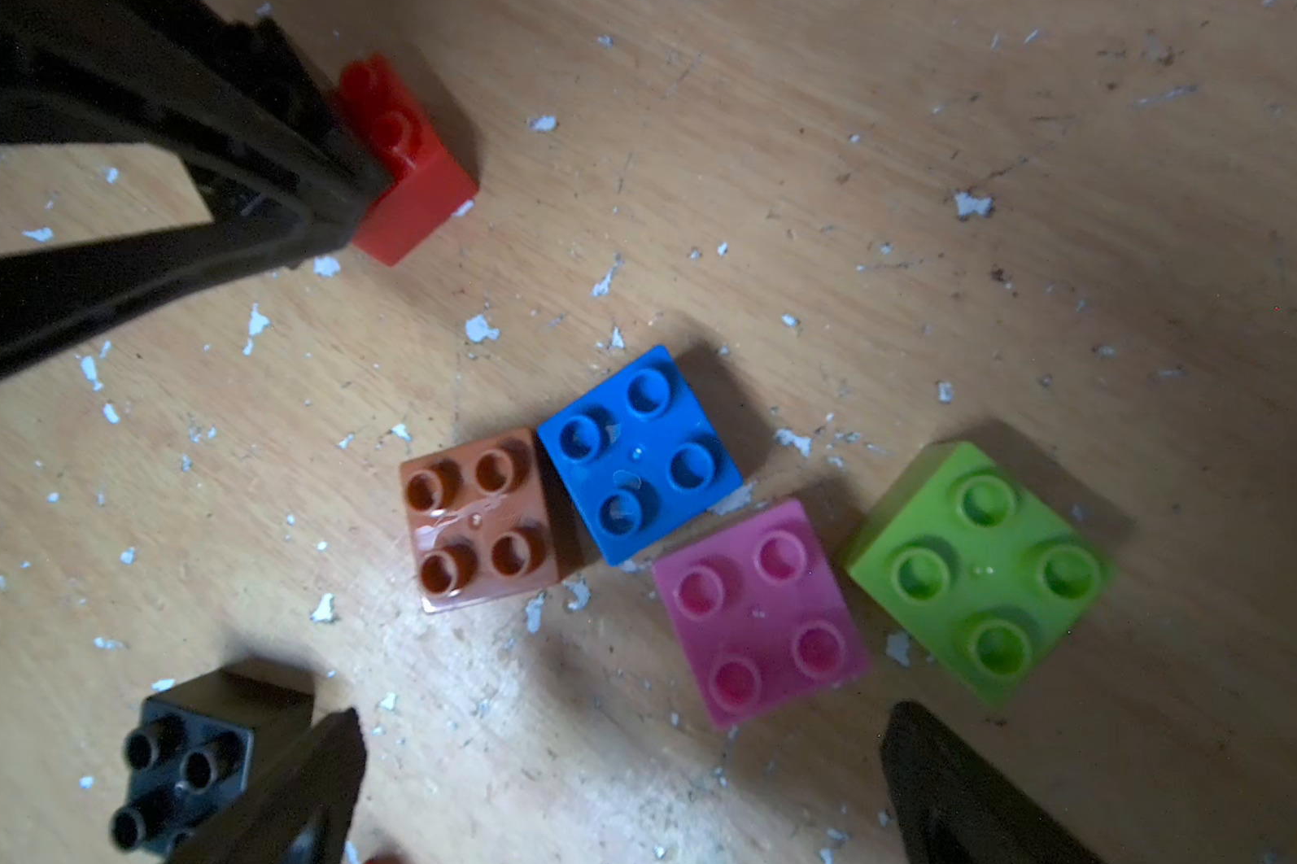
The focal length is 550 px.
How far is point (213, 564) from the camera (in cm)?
15.0
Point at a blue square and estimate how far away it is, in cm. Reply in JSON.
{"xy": [638, 455], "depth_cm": 11.0}
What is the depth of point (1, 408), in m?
0.169
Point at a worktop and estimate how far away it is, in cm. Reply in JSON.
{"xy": [1003, 195], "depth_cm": 11.9}
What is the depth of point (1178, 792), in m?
0.104
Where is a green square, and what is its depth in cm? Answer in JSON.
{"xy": [980, 571], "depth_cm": 9.7}
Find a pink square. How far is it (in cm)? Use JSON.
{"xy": [757, 609], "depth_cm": 10.4}
